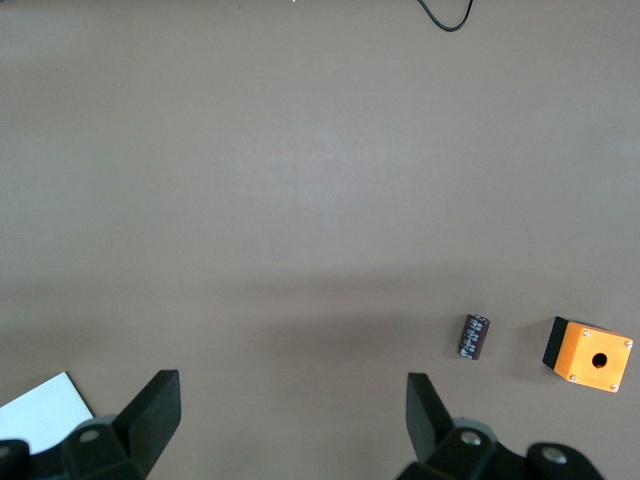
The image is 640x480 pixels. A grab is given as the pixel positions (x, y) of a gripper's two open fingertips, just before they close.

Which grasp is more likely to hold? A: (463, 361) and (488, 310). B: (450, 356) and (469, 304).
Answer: A

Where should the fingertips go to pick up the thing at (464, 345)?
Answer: [[452, 331], [490, 337]]

